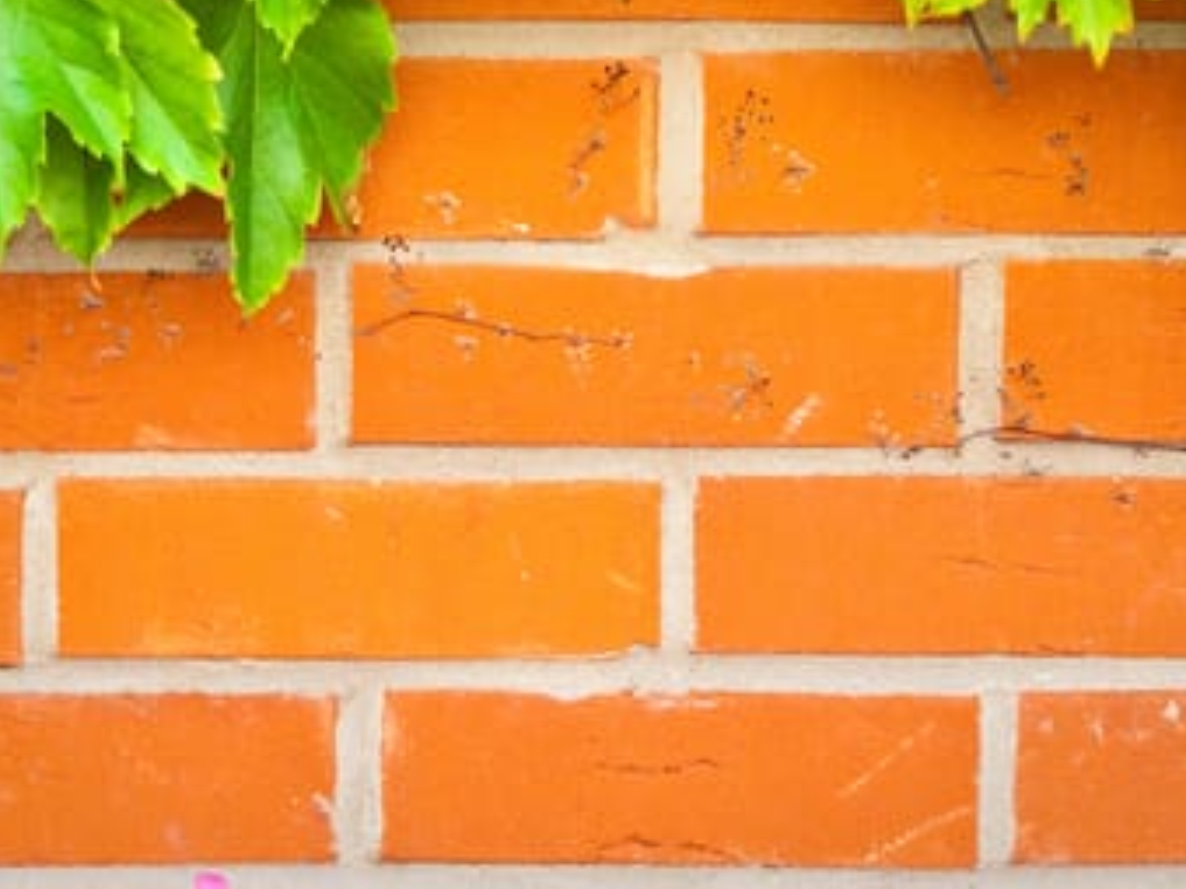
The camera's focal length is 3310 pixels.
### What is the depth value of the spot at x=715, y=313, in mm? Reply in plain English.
The depth of the spot at x=715, y=313 is 1206 mm.

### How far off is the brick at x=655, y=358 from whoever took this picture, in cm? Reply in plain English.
Seen from the camera, the brick at x=655, y=358 lies at a depth of 120.7 cm.

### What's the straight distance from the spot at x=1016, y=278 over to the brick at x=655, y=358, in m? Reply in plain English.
The estimated distance from the brick at x=655, y=358 to the spot at x=1016, y=278 is 0.135 m.

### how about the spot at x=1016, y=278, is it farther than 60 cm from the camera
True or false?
true

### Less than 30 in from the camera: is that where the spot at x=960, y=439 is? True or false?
false

